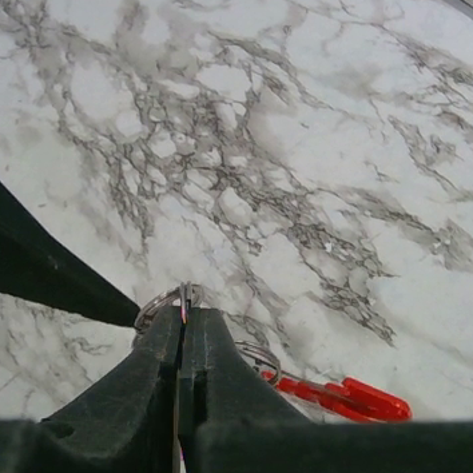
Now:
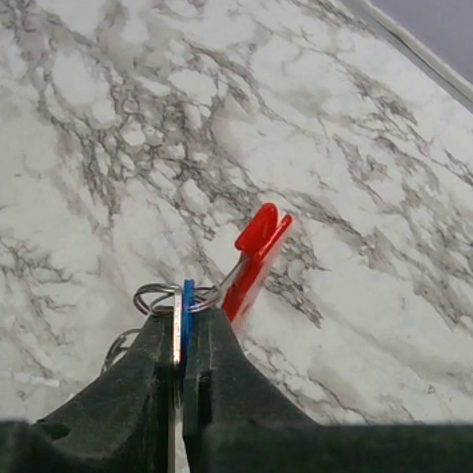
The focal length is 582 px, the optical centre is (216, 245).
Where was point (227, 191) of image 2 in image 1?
[272, 197]
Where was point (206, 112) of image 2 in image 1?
[241, 110]
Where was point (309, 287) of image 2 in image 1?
[376, 299]
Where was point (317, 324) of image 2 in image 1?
[389, 341]
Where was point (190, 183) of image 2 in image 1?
[229, 192]
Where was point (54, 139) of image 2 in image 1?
[77, 161]
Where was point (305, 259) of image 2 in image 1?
[368, 266]
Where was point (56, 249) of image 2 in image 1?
hidden
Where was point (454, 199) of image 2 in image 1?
out of view
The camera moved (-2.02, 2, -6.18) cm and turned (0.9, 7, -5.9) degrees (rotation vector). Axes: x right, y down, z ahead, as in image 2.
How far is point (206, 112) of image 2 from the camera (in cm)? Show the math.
In image 1: (241, 110)
Lens distortion: small
With the camera's turn undone = (241, 110) rotated by (-0.9, -7, 5.9) degrees = (183, 119)
Parallax in x = 183 - 206 = -23 px
Pixels from centre = 183 - 216 = -33 px
Depth = (focal length * move right - pixels from centre * move ahead) / parallax = (582 * (-2.02) - (-33) * (-6.18)) / (-23) = (-1175.64 - 203.94) / (-23) = -1379.58 / (-23) = 60.0 cm
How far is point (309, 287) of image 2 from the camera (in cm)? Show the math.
In image 1: (376, 299)
Lens distortion: small
With the camera's turn undone = (376, 299) rotated by (-0.9, -7, 5.9) degrees = (295, 319)
Parallax in y = 319 - 287 = 32 px
Pixels from centre = 319 - 245 = 74 px
Depth = (focal length * move down - pixels from centre * move ahead) / parallax = (582 * 2 - 74 * (-6.18)) / 32 = (1164 - (-457.32)) / 32 = 1621.32 / 32 = 50.7 cm
